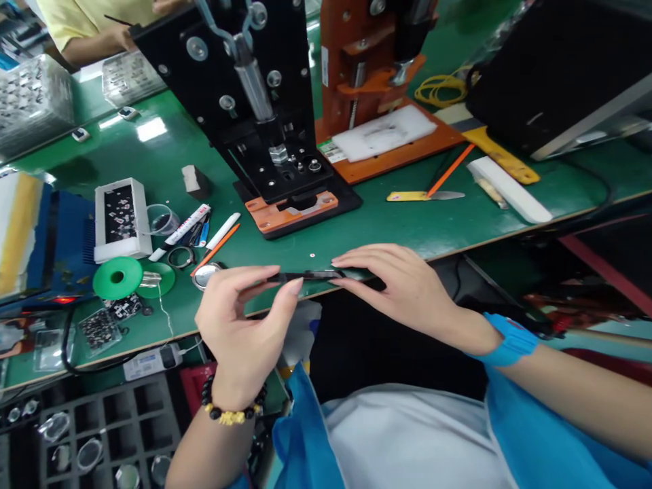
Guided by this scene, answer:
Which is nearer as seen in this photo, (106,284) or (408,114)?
(106,284)

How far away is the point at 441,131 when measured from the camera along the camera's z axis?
337 mm

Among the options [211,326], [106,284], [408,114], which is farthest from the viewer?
[408,114]

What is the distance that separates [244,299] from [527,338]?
270 millimetres

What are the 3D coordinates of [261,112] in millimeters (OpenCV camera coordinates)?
(-50, -134, 155)

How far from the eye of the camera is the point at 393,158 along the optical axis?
325mm

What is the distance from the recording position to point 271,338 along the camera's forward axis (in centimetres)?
16.1

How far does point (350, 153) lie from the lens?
0.320 metres

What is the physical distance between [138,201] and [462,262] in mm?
1145

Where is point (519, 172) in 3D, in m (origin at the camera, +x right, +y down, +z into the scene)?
(0.224, -0.117, 0.325)

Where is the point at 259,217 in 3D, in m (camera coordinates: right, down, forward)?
(-0.096, -0.051, 0.287)

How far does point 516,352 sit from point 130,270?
0.426 meters

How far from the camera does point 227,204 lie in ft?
1.065

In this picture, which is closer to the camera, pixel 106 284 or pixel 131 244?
pixel 106 284

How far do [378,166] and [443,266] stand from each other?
2.831 ft

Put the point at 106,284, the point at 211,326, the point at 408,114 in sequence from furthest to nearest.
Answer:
the point at 408,114
the point at 106,284
the point at 211,326

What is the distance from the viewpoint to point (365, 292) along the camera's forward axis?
25.5cm

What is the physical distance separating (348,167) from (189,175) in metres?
0.253

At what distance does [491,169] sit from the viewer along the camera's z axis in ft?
1.088

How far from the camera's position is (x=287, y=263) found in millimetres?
292

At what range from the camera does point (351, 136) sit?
0.328 m

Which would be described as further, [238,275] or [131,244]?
[131,244]

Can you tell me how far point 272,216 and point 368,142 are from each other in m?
0.194
